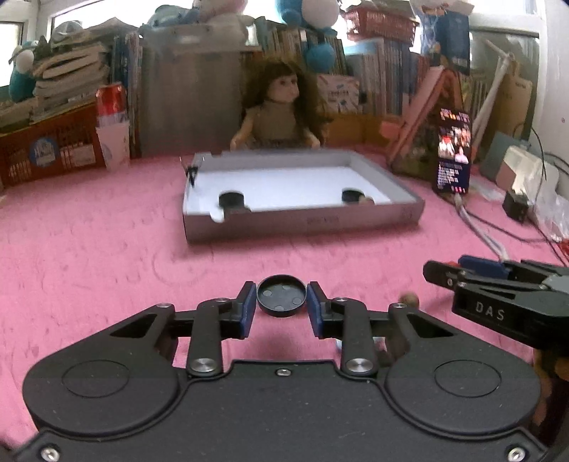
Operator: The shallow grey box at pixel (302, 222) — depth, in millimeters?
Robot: It's 286 mm away.
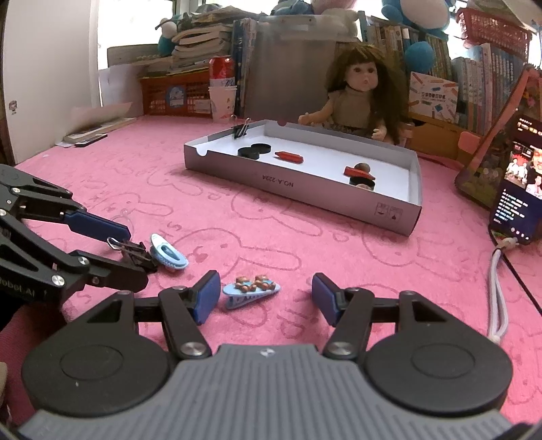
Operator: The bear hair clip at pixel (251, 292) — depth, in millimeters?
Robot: It's 152 mm away.
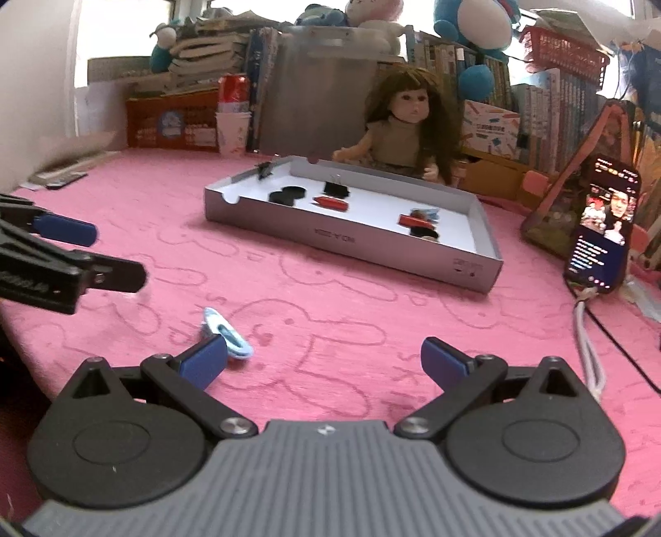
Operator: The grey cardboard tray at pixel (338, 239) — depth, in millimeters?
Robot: It's 276 mm away.
